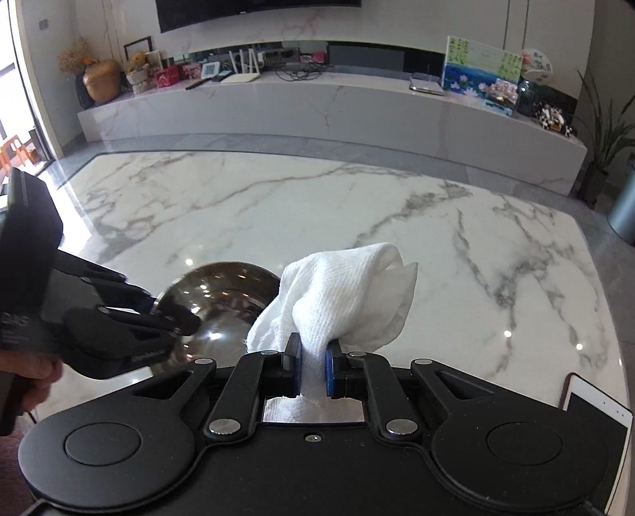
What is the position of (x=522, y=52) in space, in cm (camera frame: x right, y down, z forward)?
(102.6, -104.0, 97.5)

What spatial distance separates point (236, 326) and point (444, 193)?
1.281 feet

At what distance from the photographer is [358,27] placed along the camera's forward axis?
1195 millimetres

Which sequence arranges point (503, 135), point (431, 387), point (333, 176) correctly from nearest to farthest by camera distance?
point (431, 387)
point (333, 176)
point (503, 135)

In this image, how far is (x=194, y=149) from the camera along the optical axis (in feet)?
4.929

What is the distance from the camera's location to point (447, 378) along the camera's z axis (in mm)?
81

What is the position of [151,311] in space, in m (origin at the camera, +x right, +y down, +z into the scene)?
(-0.139, 0.044, 0.222)

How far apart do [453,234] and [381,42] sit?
135.8 cm

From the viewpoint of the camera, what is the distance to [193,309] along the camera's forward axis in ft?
0.810

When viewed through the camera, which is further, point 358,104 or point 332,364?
point 358,104

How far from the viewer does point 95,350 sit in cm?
12.0

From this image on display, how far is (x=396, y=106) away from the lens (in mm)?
1238

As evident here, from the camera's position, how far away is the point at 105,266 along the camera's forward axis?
373 mm

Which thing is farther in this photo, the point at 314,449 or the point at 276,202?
the point at 276,202

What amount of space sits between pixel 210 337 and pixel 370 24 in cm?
158.8

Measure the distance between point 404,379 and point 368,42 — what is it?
164.9cm

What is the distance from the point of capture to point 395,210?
0.431 m

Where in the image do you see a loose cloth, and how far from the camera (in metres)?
(348, 295), 0.131 metres
